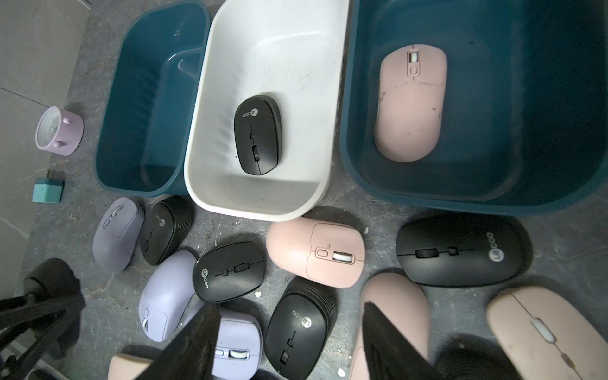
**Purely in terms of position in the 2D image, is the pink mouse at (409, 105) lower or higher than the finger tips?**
higher

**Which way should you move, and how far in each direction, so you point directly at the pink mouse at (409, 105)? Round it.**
right by 10 cm, then up by 7 cm

